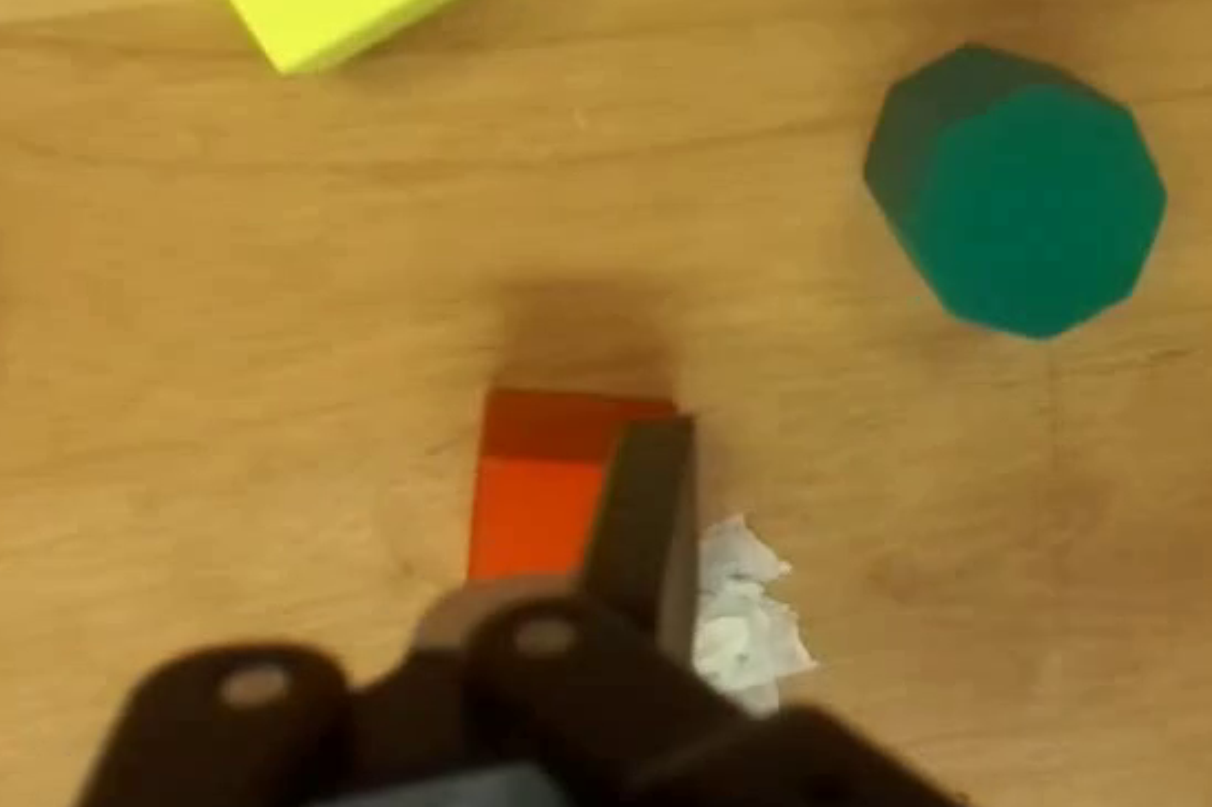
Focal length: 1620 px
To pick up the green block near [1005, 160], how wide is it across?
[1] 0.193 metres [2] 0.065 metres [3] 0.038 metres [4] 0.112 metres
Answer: 3
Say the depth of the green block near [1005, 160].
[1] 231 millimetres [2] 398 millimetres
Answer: 1
